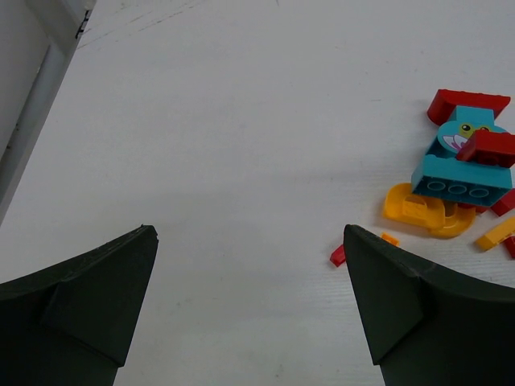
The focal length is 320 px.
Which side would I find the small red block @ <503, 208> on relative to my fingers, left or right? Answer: Right.
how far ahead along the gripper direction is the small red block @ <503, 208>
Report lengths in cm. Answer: 7.7 centimetres.
